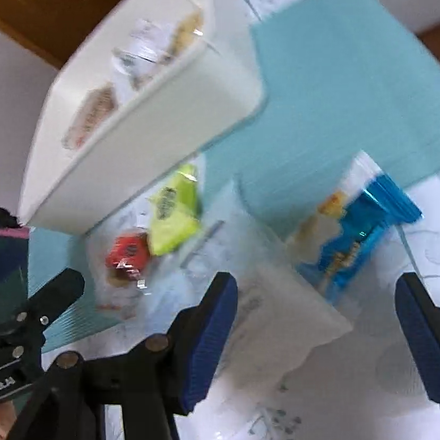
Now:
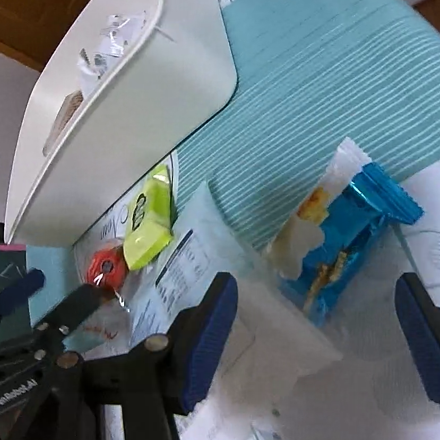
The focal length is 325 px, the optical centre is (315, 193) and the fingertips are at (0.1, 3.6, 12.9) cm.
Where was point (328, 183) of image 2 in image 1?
[345, 187]
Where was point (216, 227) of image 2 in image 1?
[244, 219]
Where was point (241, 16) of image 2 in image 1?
[269, 35]
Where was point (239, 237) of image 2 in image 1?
[265, 228]
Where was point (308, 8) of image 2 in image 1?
[331, 34]
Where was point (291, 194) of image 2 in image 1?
[313, 193]
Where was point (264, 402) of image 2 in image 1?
[272, 378]
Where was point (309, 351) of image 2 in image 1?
[322, 324]
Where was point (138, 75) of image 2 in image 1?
[180, 83]
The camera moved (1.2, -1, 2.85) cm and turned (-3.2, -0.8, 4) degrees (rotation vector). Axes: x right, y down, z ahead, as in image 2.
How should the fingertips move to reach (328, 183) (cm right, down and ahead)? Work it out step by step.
Match in image 1: (345, 187)
Lens distortion: small
Corrected for the turn = (345, 187) rotated by (3.2, 0.8, -4) degrees = (349, 167)
Parallax in x = 349 - 328 = 21 px
Pixels from centre = 349 - 315 = 34 px
Depth = (focal length * move right - pixels from centre * move ahead) / parallax = (325 * 1.2 - 34 * 2.85) / 21 = (390 - 96.9) / 21 = 293.1 / 21 = 14.0 cm
Right of the camera = (x - centre x) * depth / focal length = (328 - 315) * 14.0 / 325 = 0.6 cm
Down from the camera = (y - centre y) * depth / focal length = (183 - 193) * 14.0 / 325 = -0.4 cm
Offset = (right, down, depth) - fingertips = (0.6, -0.4, 14.0) - (0.1, 3.6, 12.9) = (0.5, -4.0, 1.1) cm
Is that point where the fingertips would close? no
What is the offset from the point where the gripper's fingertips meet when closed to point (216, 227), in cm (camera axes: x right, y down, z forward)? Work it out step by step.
Match in image 1: (244, 219)
Lens distortion: small
Corrected for the turn = (244, 219) rotated by (3.2, 0.8, -4) degrees = (250, 205)
Parallax in x = 250 - 216 = 34 px
Pixels from centre = 250 - 315 = -65 px
Depth = (focal length * move right - pixels from centre * move ahead) / parallax = (325 * 1.2 - (-65) * 2.85) / 34 = (390 - (-185.25)) / 34 = 575.25 / 34 = 16.9 cm
Right of the camera: about -5.3 cm
Down from the camera: about 1.8 cm
Offset = (right, down, depth) - fingertips = (-5.3, 1.8, 16.9) - (0.1, 3.6, 12.9) = (-5.4, -1.8, 4.0) cm
Is that point where the fingertips would close? no
